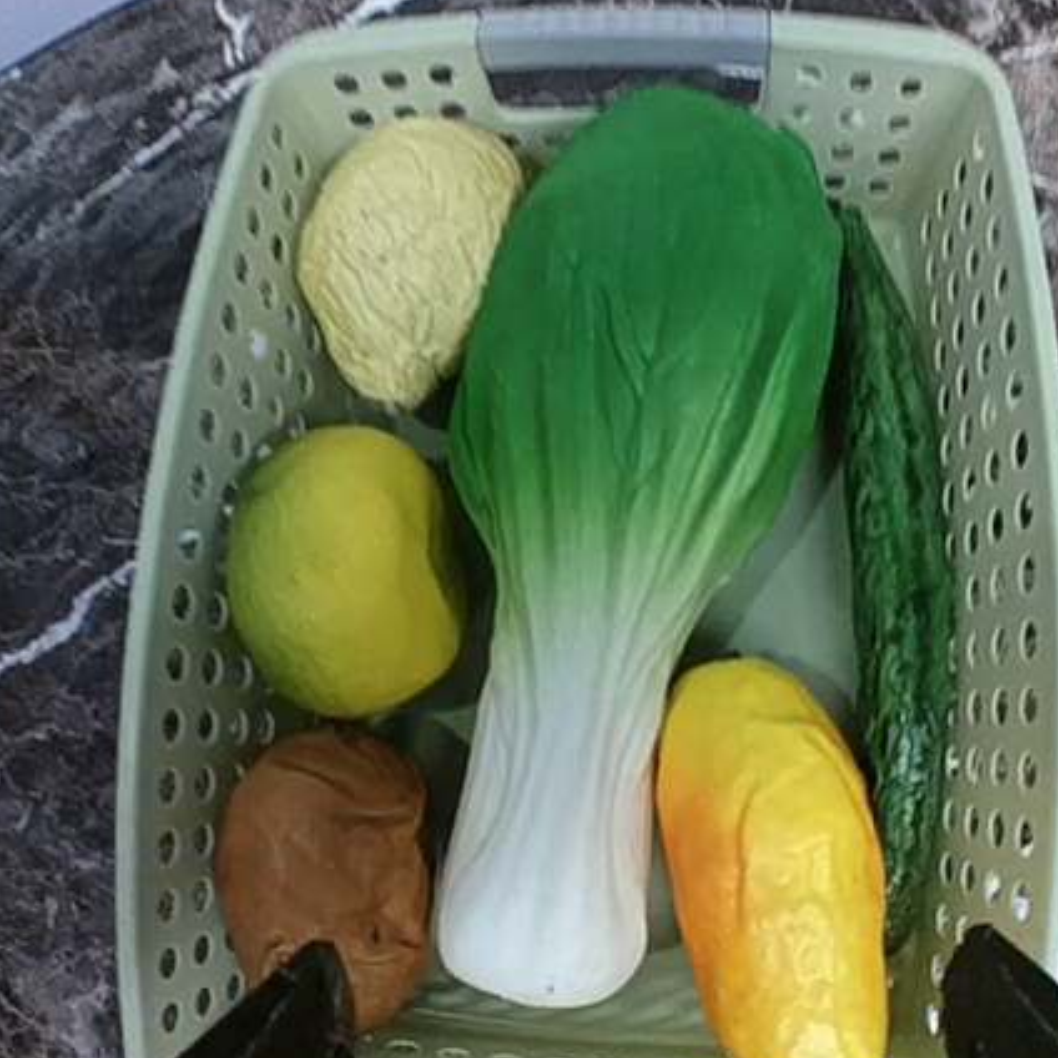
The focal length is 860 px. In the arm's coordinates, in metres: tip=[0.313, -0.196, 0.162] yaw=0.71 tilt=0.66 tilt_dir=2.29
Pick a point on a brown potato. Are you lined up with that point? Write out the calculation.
Brown potato: at (318, 852)
Spot straight below the gripper: (654, 865)
Gap right in the picture ≈ -0.077 m
Gap up in the picture ≈ 0.003 m
Picture right, in the arm's axes = (cos(yaw), sin(yaw)) = (cos(0.71), sin(0.71)) = (0.758, 0.652)
Picture up, in the arm's axes = (-sin(yaw), cos(yaw)) = (-0.652, 0.758)
Move = gap right × picture right + gap up × picture up = -0.077 × (0.758, 0.652) + 0.003 × (-0.652, 0.758) = (-0.060, -0.048) m
Goal = tip + move = (0.313, -0.196) + (-0.060, -0.048) = (0.253, -0.244) m
Distance to move = √((-0.060)² + (-0.048)²) = 0.077 m
Lined up (within 0.02 m)? 0.077 ≥ 0.02, so no
